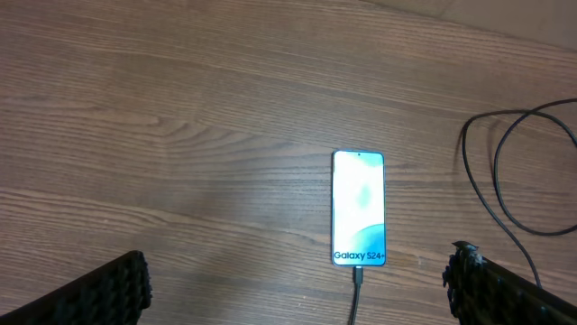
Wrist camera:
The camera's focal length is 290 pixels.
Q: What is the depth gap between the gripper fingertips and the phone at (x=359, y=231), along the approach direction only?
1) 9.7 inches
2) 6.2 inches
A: 1
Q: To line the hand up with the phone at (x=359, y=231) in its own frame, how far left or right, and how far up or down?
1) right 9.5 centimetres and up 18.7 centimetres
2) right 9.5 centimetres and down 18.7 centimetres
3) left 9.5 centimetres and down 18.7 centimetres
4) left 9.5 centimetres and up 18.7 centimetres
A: 2
